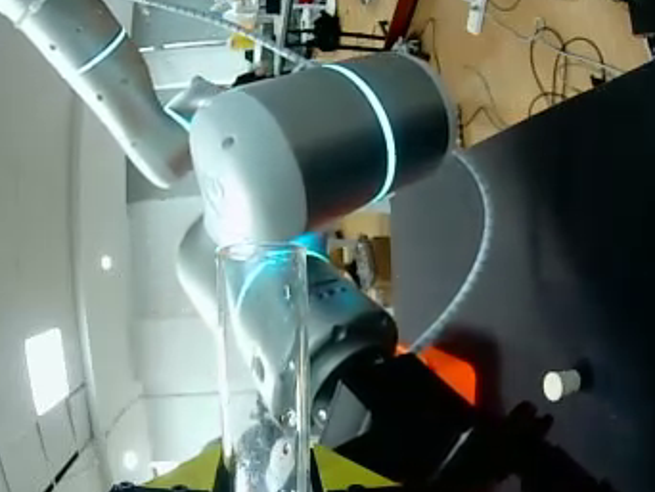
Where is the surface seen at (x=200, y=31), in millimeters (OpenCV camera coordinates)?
(-1641, -3077, 4956)

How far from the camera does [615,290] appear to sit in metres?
0.233

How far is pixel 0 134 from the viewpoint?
2058 mm

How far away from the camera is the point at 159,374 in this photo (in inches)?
185.76

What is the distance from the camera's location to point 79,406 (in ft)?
9.696

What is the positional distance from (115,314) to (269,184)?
4.603 m

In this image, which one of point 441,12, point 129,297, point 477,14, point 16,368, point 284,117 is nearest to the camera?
point 284,117

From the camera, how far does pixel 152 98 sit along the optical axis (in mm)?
474

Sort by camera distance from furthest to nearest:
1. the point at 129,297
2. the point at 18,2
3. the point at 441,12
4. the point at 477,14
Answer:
1. the point at 129,297
2. the point at 441,12
3. the point at 477,14
4. the point at 18,2

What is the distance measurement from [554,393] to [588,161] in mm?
173

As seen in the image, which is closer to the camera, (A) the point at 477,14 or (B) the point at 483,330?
(B) the point at 483,330

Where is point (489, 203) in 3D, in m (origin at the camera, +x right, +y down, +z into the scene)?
(0.167, -0.046, 0.396)

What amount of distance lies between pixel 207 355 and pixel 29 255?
2857 millimetres

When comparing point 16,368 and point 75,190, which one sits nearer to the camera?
point 16,368

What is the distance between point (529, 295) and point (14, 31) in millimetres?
3457

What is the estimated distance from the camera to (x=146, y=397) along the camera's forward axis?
4649 millimetres

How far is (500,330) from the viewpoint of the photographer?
14.86 inches

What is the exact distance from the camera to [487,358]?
39.8 cm

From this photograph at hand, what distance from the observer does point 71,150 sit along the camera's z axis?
3.307 meters

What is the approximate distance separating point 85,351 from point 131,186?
2490 millimetres

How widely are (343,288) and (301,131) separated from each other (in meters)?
0.103

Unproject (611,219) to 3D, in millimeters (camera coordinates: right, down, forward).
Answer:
(202, -26, 237)

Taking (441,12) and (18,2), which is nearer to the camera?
(18,2)
